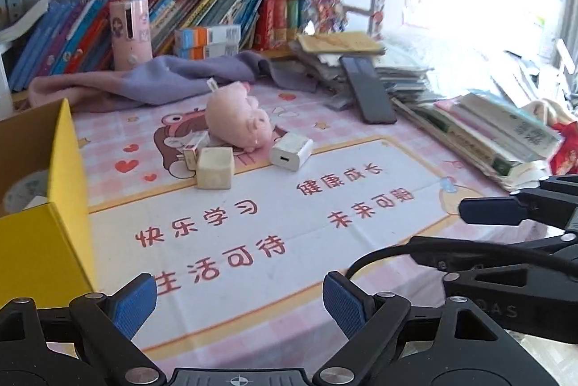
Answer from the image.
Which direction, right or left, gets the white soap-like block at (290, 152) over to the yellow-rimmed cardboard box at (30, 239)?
left
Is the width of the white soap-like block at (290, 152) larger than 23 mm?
yes
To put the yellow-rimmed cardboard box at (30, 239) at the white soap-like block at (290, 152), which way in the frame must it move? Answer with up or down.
up
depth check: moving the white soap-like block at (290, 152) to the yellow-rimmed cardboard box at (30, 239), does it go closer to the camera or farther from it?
closer
